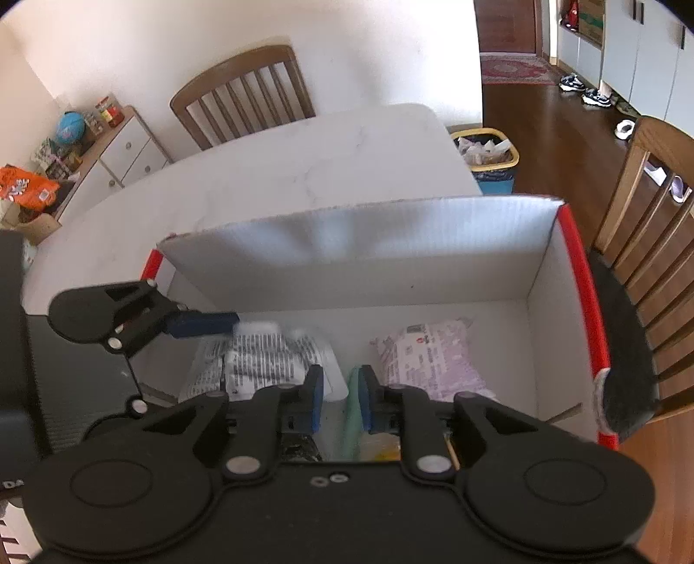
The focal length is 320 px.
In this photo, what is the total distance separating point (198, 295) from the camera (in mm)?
260

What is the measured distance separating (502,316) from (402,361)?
0.338 ft

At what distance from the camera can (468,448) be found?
71mm

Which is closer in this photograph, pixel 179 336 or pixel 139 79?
pixel 179 336

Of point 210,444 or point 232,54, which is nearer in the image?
point 210,444

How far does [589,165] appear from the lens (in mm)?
1165

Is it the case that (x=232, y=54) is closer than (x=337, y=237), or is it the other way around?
(x=337, y=237)

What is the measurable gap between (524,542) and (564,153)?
1828 millimetres

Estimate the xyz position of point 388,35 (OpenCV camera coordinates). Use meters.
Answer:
(0.157, -0.829, 0.774)

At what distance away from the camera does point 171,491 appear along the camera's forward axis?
44 mm

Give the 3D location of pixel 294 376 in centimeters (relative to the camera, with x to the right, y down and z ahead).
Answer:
(-2.9, 5.2, 20.3)

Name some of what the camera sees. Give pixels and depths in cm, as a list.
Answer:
- yellow-rimmed bin (485, 152): 96.3 cm
- white cabinet (126, 147): 91.2 cm
- white marble table (325, 147): 39.7 cm

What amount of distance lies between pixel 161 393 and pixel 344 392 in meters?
0.136

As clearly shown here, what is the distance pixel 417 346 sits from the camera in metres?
0.177

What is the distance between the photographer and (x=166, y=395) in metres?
0.210

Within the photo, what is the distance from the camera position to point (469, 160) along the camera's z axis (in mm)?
973

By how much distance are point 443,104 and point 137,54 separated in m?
1.140

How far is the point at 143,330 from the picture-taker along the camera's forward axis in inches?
6.12
